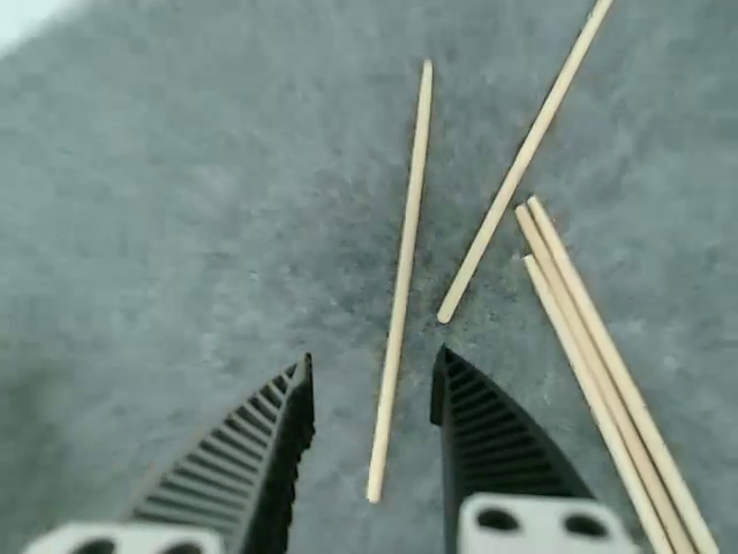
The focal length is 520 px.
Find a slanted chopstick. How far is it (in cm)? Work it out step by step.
Position in the image: (403, 290)
Edges: (373, 502), (431, 61)
Size in pixels = √((431 - 373)² + (502 - 61)²) = 445 px
Physical size ≈ 18.7 cm
Distance = focal length · physical size / size in pixels = 520 · 18.7 / 445 = 21.9 cm
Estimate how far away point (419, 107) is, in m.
0.231
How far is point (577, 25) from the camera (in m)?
0.228
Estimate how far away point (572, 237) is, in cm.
20.9
